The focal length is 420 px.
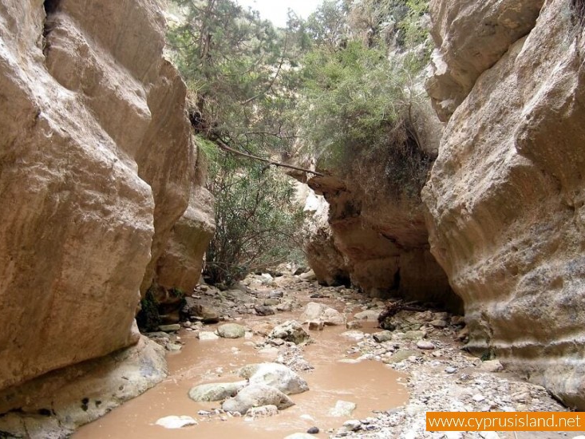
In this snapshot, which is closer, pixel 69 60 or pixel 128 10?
pixel 69 60

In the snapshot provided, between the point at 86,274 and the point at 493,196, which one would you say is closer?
the point at 86,274

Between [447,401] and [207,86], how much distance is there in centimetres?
745

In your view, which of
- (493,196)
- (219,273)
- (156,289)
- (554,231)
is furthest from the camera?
(219,273)

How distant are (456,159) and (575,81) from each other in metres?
2.47

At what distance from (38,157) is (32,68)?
73 centimetres

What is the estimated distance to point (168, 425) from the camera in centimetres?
346

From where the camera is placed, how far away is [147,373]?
4557 mm

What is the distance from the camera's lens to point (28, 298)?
3.03 metres

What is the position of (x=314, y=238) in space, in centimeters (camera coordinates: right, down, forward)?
(75, 67, 1513)

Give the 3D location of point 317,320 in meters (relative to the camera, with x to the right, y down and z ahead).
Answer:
(0.48, 2.00, 8.37)

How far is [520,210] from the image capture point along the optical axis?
4.51 m

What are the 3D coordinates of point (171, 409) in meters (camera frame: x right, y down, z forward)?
(-1.13, 1.76, 3.85)

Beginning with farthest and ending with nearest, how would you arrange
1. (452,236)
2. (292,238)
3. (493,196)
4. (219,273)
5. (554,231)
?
1. (292,238)
2. (219,273)
3. (452,236)
4. (493,196)
5. (554,231)

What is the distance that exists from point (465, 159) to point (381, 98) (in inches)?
132

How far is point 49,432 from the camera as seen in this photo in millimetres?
3155

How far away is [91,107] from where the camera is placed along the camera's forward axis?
11.9ft

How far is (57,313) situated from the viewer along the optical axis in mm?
3333

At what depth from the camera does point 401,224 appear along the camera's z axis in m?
9.81

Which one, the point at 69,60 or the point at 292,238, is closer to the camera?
the point at 69,60

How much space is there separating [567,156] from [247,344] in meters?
4.88

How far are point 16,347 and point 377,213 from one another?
8.22 m

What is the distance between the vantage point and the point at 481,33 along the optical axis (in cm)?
520
